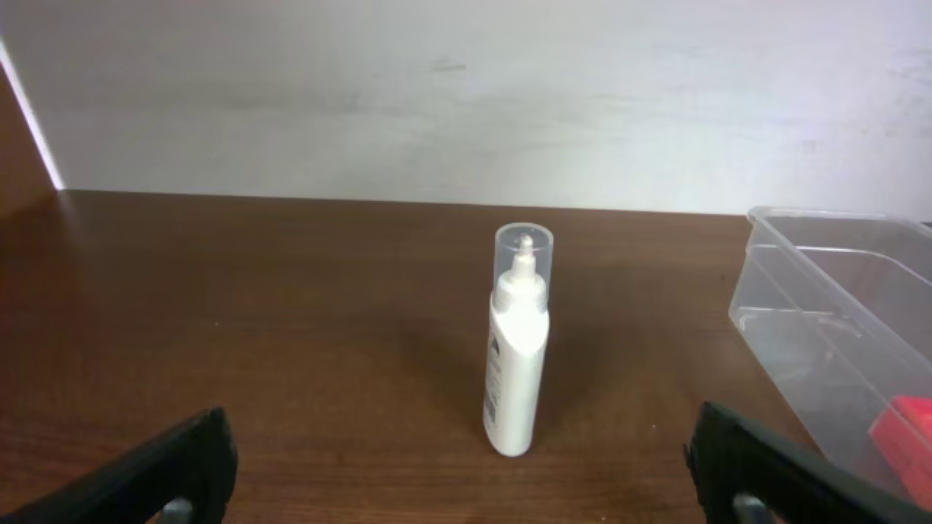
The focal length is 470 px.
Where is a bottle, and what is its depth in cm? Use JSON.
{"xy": [519, 318], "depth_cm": 24.5}
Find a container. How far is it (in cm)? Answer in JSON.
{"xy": [830, 312], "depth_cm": 29.0}
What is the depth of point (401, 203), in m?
0.620
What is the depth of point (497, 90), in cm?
55.2
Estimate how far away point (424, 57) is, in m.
0.535
